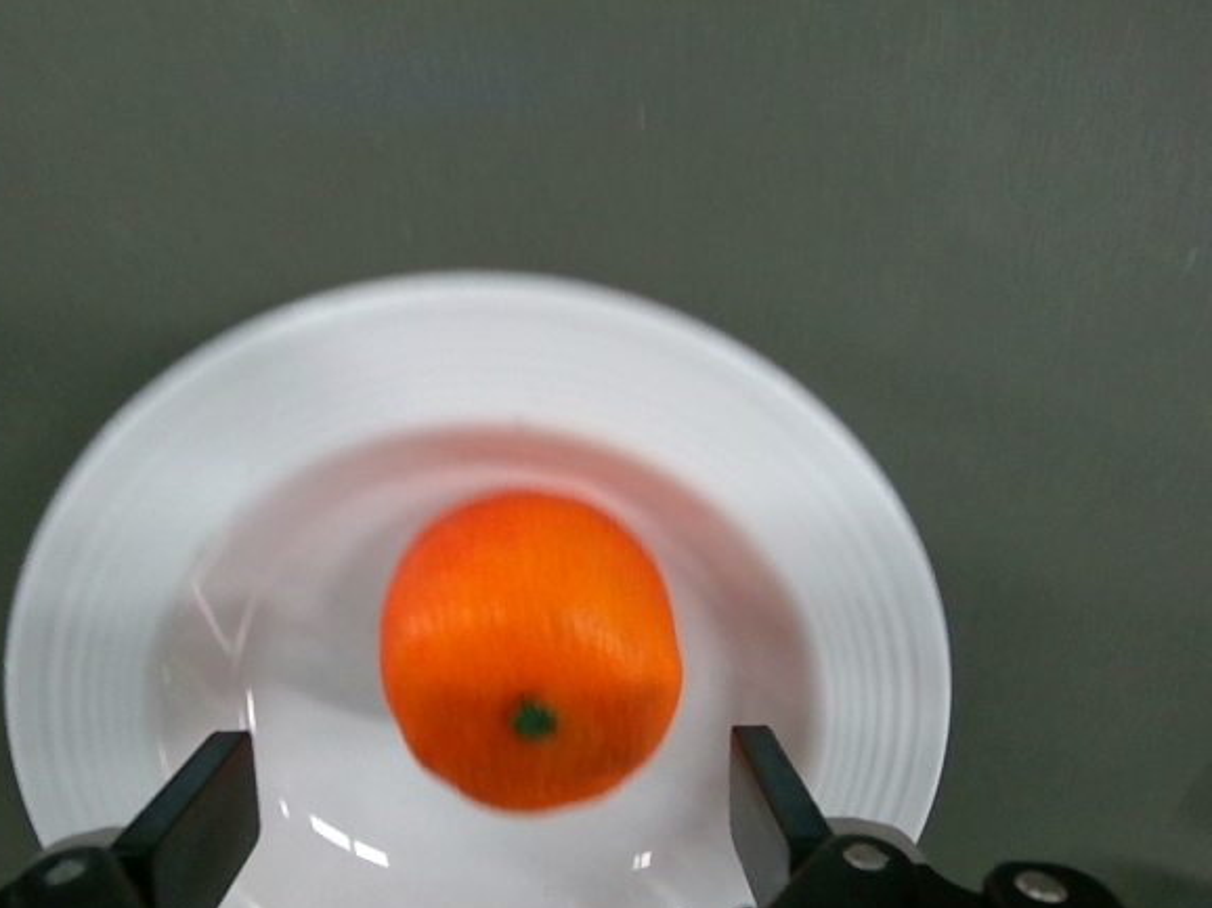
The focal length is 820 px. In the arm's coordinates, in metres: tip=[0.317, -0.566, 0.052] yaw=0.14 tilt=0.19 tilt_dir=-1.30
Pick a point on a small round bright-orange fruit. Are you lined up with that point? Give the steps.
Small round bright-orange fruit: at (531, 676)
Spot straight below the gripper: (496, 778)
Error right in the image ≈ 0.007 m
Error up in the image ≈ 0.023 m
Image right, in the arm's axes = (cos(yaw), sin(yaw)) = (cos(0.14), sin(0.14)) = (0.990, 0.140)
Image up, in the arm's axes = (-sin(yaw), cos(yaw)) = (-0.140, 0.990)
Move = error right × image right + error up × image up = 0.007 × (0.990, 0.140) + 0.023 × (-0.140, 0.990) = (0.004, 0.024) m
Goal = tip + move = (0.317, -0.566) + (0.004, 0.024) = (0.321, -0.542) m
Distance to move = √(0.004² + 0.024²) = 0.024 m
Lined up (within 0.02 m)? 0.024 ≥ 0.02, so no
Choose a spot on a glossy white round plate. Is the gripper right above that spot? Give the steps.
Glossy white round plate: at (143, 508)
Spot straight below the gripper: (496, 778)
Error right in the image ≈ -0.076 m
Error up in the image ≈ 0.051 m
Image right, in the arm's axes = (cos(yaw), sin(yaw)) = (cos(0.14), sin(0.14)) = (0.990, 0.140)
Image up, in the arm's axes = (-sin(yaw), cos(yaw)) = (-0.140, 0.990)
Move = error right × image right + error up × image up = -0.076 × (0.990, 0.140) + 0.051 × (-0.140, 0.990) = (-0.082, 0.040) m
Goal = tip + move = (0.317, -0.566) + (-0.082, 0.040) = (0.235, -0.526) m
Distance to move = √((-0.082)² + 0.040²) = 0.091 m
Lined up (within 0.02 m)? 0.091 ≥ 0.02, so no
